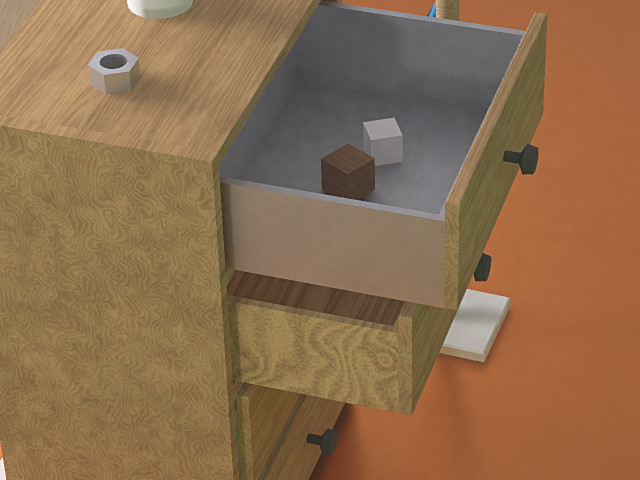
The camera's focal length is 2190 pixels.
camera to the cube at <348, 173> distance pls
No need to be exact.
~2.0 m
What's the 3D distance the cube at <348, 173> to the point at <555, 467>? No need to be exact.
~0.5 m
Q: distance between the nut at <114, 71> and the block at <383, 141>? No need to be exact.
~0.3 m
Camera-to-block at <383, 141> range? No need to be exact.
~2.0 m
